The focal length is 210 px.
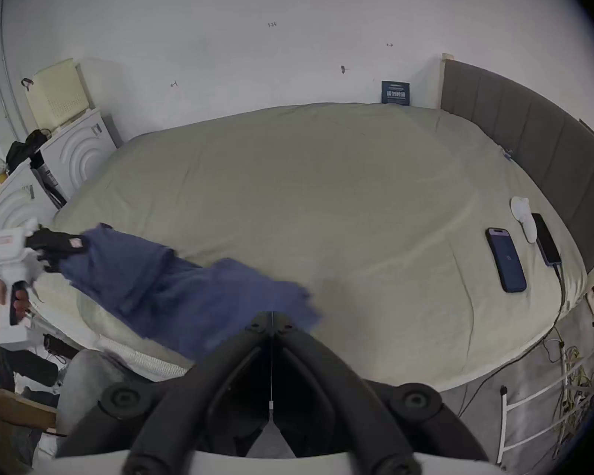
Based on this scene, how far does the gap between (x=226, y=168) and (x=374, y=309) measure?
51.0 cm

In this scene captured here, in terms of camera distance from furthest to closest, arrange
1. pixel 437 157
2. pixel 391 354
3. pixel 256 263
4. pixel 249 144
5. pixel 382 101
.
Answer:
pixel 382 101, pixel 249 144, pixel 437 157, pixel 256 263, pixel 391 354

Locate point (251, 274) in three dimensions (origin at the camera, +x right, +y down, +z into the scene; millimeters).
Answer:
(-68, 58, 314)

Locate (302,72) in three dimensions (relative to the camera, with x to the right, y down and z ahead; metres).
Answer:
(0.055, -0.869, 0.890)

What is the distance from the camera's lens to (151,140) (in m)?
0.911

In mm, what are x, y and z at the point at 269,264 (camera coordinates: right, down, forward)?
(-44, 45, 340)

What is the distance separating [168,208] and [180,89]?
99.3 cm

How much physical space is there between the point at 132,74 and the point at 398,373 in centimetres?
174.7

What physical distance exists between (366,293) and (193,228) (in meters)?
0.351

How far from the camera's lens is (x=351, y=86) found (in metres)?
0.941

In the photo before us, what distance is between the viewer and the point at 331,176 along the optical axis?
484 mm

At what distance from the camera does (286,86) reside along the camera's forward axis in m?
0.949

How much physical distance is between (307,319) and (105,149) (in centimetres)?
162.4

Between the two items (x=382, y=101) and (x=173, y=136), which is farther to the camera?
(x=382, y=101)

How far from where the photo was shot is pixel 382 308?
0.927 ft

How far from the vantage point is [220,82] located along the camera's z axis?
2.983ft

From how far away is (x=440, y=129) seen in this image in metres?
0.644

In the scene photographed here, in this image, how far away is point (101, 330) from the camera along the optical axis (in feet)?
0.872

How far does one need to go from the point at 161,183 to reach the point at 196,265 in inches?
15.07

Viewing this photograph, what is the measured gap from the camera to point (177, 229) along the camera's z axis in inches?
16.00

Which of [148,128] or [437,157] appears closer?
[437,157]

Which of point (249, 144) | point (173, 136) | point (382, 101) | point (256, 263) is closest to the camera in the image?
point (256, 263)

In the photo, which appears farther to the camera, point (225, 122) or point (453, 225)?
point (225, 122)
